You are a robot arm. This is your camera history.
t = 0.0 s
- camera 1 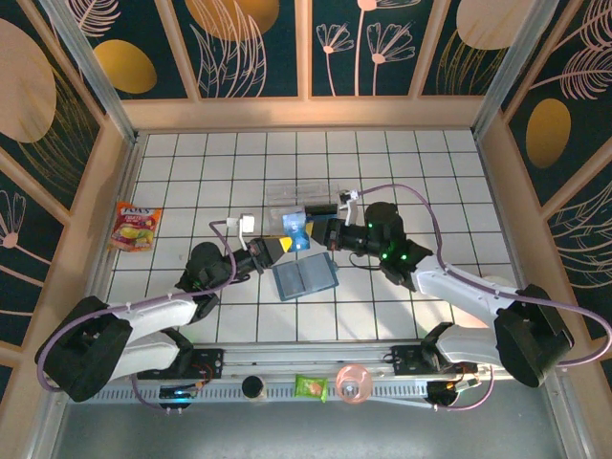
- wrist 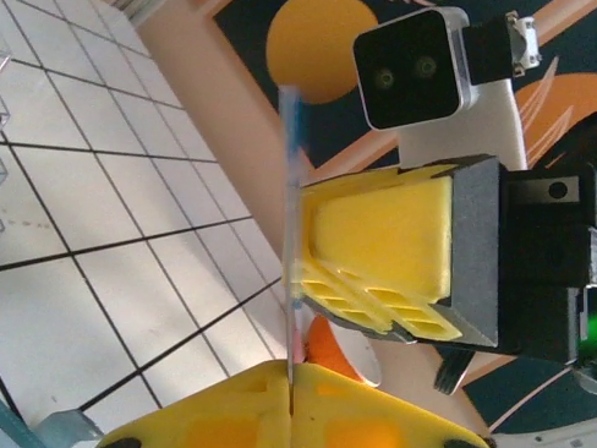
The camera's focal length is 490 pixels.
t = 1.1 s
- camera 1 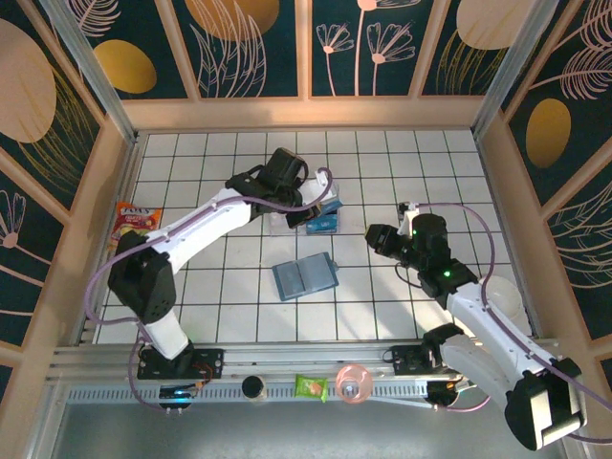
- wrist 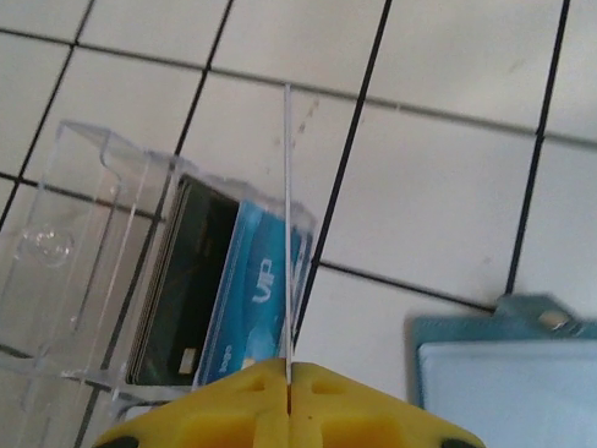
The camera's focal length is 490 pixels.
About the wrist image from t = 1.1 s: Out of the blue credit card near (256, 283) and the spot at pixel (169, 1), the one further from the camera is the spot at pixel (169, 1).
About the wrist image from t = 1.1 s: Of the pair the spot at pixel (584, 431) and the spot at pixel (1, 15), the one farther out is the spot at pixel (1, 15).
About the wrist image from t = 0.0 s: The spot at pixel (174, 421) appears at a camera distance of 0.07 m.
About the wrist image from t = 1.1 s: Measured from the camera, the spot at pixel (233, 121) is 0.29 m away.
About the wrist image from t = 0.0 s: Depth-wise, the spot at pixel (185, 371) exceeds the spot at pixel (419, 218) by 0.26 m.
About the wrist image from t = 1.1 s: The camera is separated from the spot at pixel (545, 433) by 0.23 m.
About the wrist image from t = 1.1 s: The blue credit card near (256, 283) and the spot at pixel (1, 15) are 0.28 m apart.
